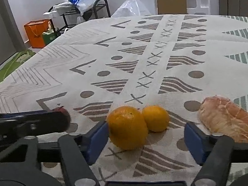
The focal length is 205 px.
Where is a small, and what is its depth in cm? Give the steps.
Pixel: (155, 118)
Edges: (151, 105), (162, 132)
Apparent span = √((162 - 151)² + (132 - 105)²) = 29 px
True span ≈ 2.7 cm
Distance from the camera = focal length × true span / apparent span = 205 × 2.7 / 29 = 19.1 cm
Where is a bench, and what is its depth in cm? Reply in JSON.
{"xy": [208, 48], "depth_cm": 28.5}
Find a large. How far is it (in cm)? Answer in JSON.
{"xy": [128, 128], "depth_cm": 16.5}
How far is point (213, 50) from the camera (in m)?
0.280
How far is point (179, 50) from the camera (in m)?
0.291
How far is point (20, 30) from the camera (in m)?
2.331
